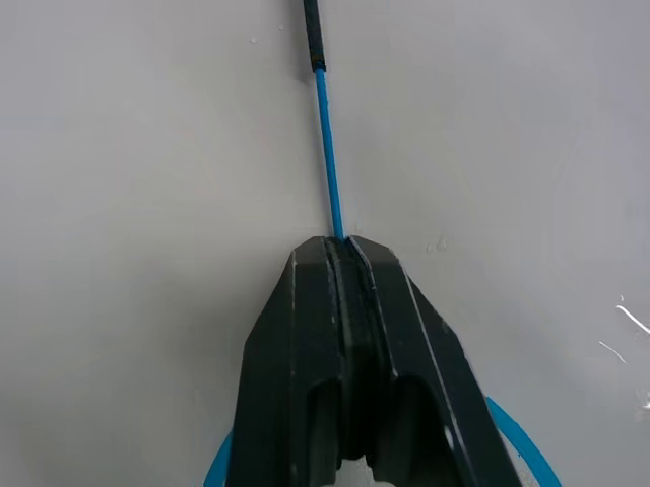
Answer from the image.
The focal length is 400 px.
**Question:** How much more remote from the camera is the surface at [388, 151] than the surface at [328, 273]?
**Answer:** Close to 3.2 cm.

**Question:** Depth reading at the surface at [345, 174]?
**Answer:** The surface at [345, 174] sits about 10.0 cm away.

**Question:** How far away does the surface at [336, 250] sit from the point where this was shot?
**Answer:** I'd say 8.3 cm.

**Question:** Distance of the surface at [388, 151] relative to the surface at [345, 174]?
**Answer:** It's about 1.2 cm.

